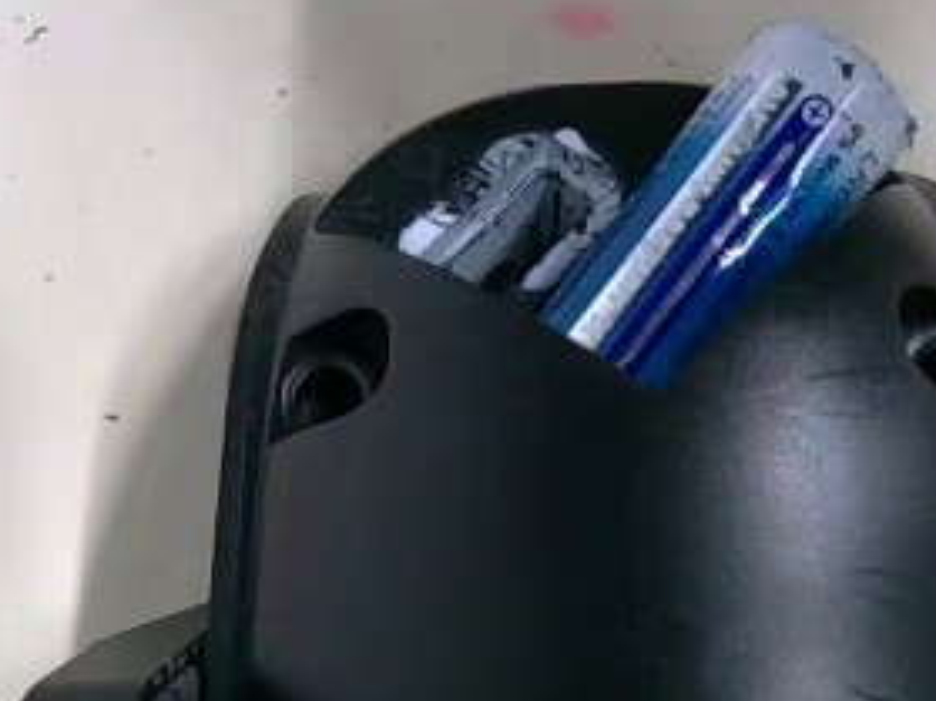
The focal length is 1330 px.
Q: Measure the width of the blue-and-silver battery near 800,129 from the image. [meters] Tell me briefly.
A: 0.012 m wide.
